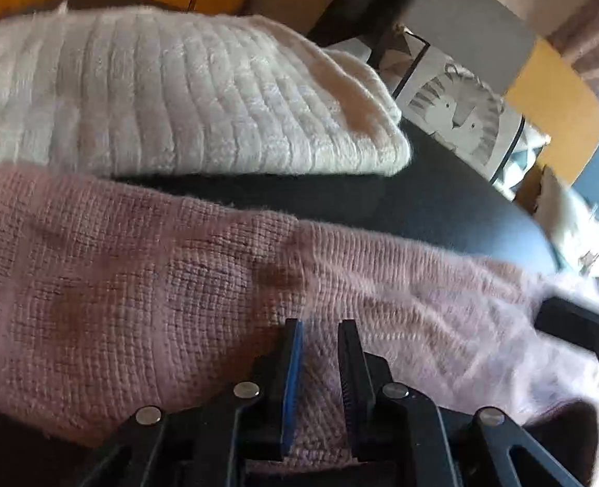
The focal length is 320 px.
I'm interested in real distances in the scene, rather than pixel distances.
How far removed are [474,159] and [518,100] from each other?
270mm

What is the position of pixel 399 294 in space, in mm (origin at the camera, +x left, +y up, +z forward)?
(-48, -25, 146)

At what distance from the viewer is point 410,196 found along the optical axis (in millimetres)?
248

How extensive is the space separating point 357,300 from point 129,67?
17.9 centimetres

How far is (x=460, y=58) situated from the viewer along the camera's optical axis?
26.72 inches

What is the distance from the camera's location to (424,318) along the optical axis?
5.61 inches

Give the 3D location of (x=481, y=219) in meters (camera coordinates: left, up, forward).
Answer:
(-0.187, 0.024, 0.289)

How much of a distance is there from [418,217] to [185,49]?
0.695 ft

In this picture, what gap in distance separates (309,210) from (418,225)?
93mm

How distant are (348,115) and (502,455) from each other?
0.218m

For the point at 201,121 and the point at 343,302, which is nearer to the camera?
the point at 343,302

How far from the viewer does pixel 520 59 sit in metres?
0.628

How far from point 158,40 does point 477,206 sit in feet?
1.103

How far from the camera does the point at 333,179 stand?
0.211m

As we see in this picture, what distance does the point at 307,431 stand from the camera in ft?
0.295

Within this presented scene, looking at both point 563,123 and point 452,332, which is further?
point 563,123

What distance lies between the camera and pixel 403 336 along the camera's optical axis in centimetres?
13.1

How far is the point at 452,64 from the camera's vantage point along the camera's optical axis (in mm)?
645

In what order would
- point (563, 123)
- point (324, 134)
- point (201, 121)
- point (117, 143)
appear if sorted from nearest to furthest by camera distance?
point (117, 143)
point (201, 121)
point (324, 134)
point (563, 123)

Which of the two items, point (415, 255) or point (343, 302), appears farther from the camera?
point (415, 255)

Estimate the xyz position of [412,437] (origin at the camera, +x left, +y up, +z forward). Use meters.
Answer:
(-0.023, -0.040, 0.053)

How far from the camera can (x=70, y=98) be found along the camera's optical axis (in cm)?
12.2

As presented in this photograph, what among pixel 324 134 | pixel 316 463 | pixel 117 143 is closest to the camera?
pixel 316 463
